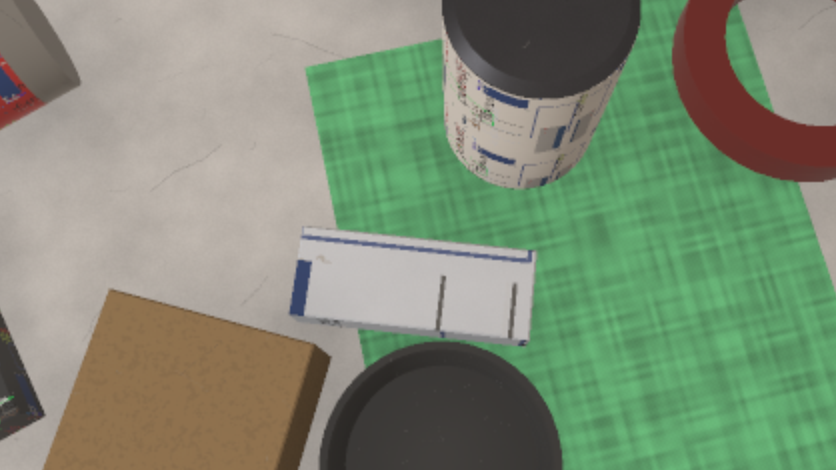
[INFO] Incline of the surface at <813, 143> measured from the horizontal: 0 deg
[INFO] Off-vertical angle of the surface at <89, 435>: 90 deg
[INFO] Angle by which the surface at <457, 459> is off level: 0 deg
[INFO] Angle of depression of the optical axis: 78 deg
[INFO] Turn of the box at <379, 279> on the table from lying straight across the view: 7 deg
